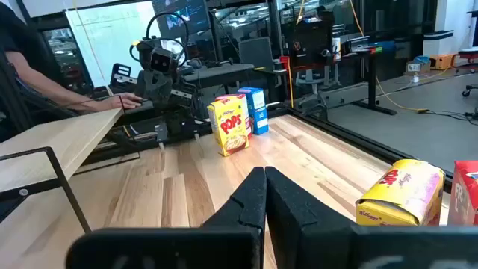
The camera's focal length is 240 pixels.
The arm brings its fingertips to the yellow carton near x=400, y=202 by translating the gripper 0.10m to the right, 0.05m down and 0.04m forward.
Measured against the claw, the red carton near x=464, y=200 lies right.
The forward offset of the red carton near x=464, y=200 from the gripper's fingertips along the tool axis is 0.06m.
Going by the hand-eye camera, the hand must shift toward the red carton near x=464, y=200 down.
